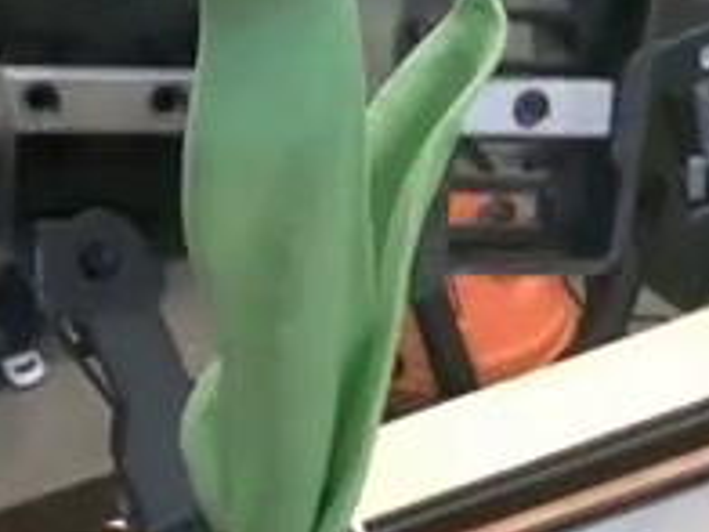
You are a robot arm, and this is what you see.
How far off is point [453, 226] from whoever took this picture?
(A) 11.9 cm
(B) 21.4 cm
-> (B) 21.4 cm
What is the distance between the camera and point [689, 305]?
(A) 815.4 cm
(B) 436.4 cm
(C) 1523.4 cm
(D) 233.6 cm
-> (D) 233.6 cm
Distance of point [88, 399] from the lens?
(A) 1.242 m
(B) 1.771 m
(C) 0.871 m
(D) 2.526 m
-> (D) 2.526 m
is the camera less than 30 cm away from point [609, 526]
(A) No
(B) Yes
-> (A) No
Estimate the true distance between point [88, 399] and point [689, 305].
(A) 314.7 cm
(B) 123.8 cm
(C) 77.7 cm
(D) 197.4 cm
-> (B) 123.8 cm
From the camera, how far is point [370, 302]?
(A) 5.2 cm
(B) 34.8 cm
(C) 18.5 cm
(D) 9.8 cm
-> (D) 9.8 cm
